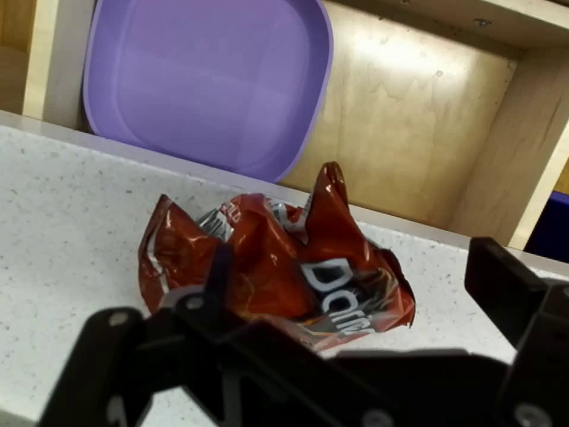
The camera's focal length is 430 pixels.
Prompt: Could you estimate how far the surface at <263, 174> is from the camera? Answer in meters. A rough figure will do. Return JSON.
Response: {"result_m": 0.37}

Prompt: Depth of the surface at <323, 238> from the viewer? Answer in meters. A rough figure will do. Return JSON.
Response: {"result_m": 0.18}

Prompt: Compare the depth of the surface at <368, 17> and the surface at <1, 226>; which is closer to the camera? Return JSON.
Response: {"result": "surface at <1, 226>"}

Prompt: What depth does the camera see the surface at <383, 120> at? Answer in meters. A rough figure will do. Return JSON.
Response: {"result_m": 0.39}

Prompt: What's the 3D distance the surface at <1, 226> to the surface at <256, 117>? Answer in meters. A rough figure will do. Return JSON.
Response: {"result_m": 0.21}

